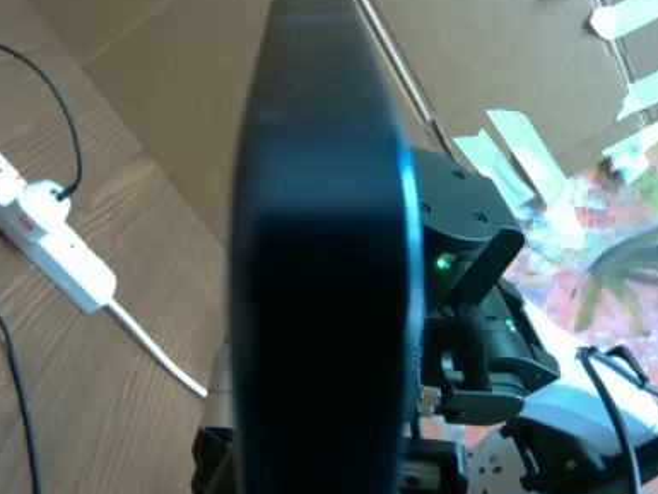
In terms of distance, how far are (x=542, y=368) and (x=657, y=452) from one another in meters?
0.199

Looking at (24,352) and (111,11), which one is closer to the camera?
(24,352)

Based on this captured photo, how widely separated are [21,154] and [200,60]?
34.9 centimetres

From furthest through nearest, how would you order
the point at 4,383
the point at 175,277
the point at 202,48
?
the point at 202,48 → the point at 175,277 → the point at 4,383

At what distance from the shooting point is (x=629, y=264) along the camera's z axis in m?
1.092

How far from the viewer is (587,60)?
90.6cm

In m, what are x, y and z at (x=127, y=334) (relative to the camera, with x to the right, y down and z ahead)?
(-0.245, 0.106, 0.669)

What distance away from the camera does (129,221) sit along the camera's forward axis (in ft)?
2.604

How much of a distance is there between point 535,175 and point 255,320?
1.026 m

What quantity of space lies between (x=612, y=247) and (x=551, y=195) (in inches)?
7.10

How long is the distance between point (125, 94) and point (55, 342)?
50.8 cm

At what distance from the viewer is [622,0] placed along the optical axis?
86.6cm

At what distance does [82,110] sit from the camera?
827 mm

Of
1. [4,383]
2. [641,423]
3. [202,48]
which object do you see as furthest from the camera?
[202,48]

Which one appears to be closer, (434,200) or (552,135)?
(434,200)

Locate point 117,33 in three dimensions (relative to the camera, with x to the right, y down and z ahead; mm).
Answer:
(-342, -345, 881)

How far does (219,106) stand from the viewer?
0.930 m

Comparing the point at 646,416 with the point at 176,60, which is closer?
the point at 646,416

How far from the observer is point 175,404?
0.686 m

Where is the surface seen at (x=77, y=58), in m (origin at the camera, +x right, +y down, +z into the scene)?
(-0.413, -0.309, 0.895)

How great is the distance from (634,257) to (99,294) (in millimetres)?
969

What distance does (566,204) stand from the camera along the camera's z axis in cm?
103.4

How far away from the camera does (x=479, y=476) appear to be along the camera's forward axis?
49.9 cm
